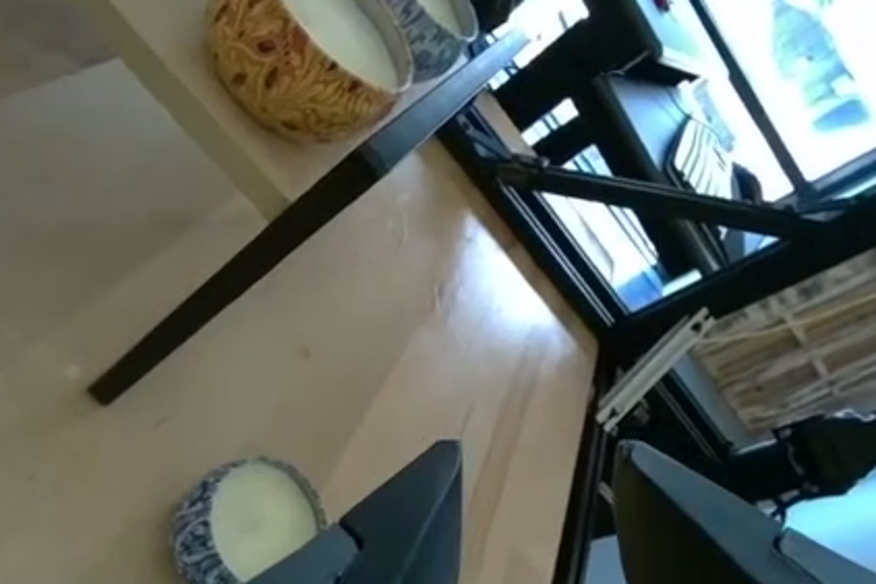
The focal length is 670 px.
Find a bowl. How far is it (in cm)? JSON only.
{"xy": [305, 36], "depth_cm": 18.0}
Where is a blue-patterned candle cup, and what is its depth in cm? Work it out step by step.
Pixel: (249, 514)
Edges: (176, 560), (304, 479)
Apparent span = √((304 - 176)² + (560 - 479)²) = 151 px
True span ≈ 6.2 cm
Depth = focal length × true span / apparent span = 670 × 6.2 / 151 = 27.5 cm
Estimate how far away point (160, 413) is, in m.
0.301
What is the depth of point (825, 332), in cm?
340.9
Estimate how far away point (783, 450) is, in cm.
75.1
